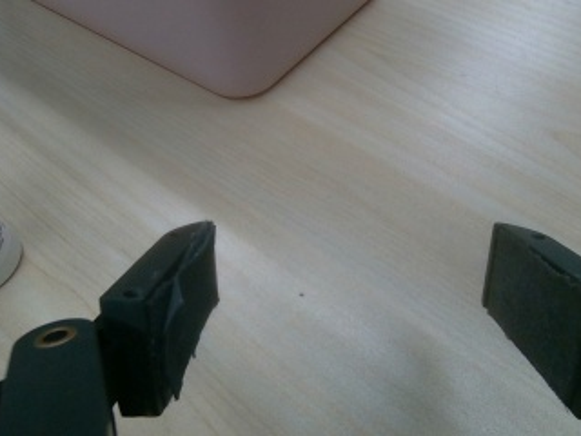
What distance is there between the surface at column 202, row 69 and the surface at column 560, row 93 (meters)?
about 0.176 m
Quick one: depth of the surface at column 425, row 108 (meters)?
about 0.186 m
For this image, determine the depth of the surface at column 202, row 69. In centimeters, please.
about 19.9 cm
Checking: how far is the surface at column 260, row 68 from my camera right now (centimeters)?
about 19.5 cm
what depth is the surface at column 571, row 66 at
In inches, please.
about 7.6 in
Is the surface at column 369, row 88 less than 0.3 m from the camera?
yes
